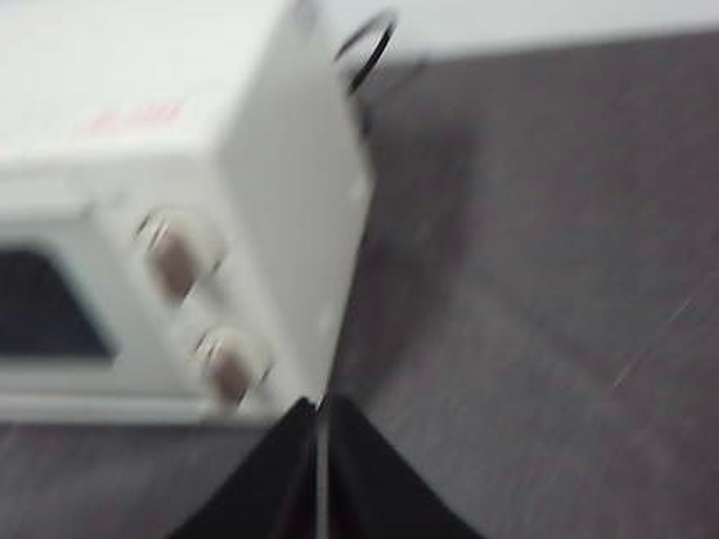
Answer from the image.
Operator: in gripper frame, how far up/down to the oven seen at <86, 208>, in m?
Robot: down by 0.032 metres
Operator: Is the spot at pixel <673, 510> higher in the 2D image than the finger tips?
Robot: no
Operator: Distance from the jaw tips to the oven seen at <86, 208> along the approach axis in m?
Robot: about 0.200 metres
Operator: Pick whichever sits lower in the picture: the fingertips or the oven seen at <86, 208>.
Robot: the fingertips
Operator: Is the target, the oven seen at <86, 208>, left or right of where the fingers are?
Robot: left
